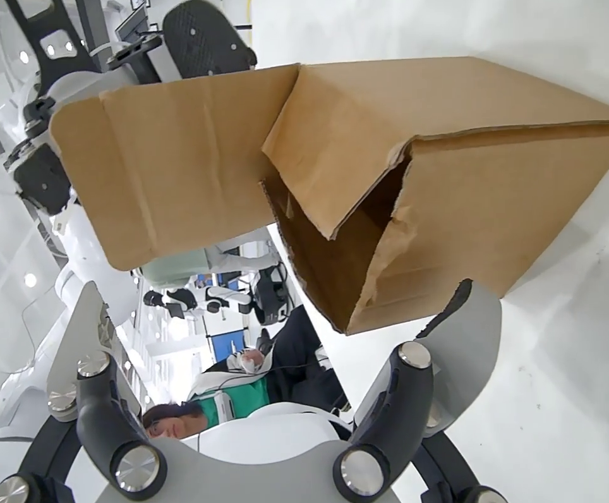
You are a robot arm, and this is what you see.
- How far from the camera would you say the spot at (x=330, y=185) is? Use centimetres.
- Somewhere near 9.9 centimeters.
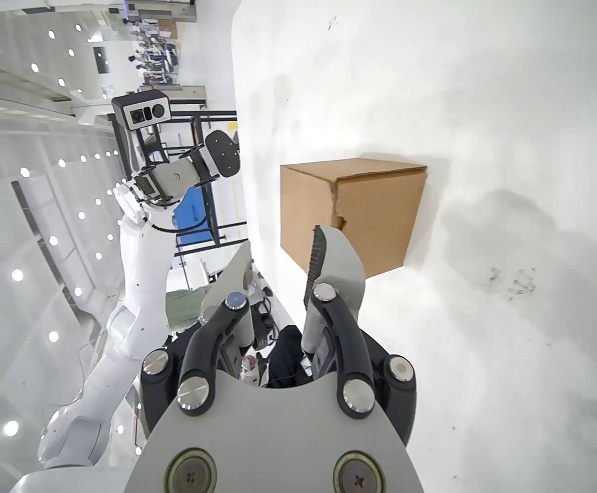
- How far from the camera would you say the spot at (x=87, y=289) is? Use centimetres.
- Somewhere near 455.6 centimeters.
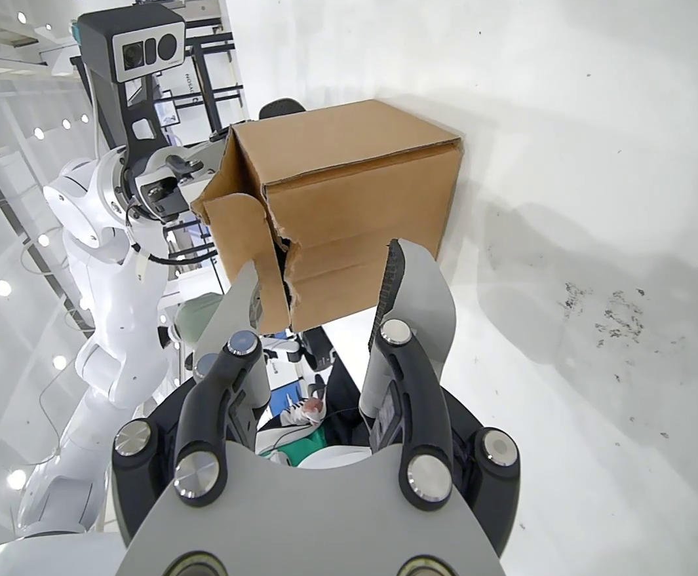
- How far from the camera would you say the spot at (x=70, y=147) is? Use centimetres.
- Somewhere near 433.6 centimeters.
